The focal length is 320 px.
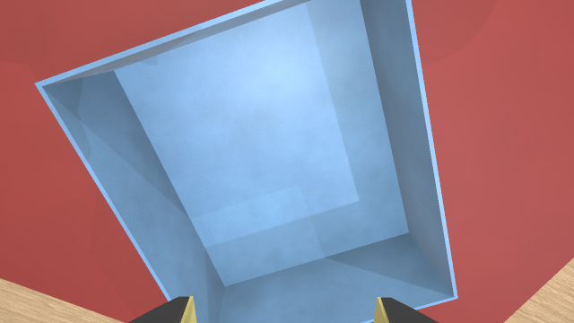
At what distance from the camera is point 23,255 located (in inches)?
10.29

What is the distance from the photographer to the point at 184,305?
3.92 inches

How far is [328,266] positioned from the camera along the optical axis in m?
0.262

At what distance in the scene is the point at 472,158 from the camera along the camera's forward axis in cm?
24.8

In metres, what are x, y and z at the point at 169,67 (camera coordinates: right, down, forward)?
(-0.078, -0.062, 0.210)

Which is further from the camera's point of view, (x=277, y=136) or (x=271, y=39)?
(x=277, y=136)

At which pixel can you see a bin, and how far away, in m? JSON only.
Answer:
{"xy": [271, 161], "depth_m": 0.238}

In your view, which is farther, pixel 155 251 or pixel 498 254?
pixel 498 254

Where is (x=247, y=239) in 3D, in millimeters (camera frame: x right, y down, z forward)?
(-33, 64, 262)

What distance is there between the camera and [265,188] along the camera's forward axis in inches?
9.69

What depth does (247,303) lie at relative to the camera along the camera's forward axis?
0.828 feet

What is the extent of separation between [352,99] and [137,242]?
16.3 cm

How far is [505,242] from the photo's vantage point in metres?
0.280

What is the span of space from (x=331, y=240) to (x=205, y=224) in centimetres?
10.4

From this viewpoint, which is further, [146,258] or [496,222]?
[496,222]

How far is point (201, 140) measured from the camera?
0.230 metres

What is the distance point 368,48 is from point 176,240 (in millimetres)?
184

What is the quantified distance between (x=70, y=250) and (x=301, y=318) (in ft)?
0.641
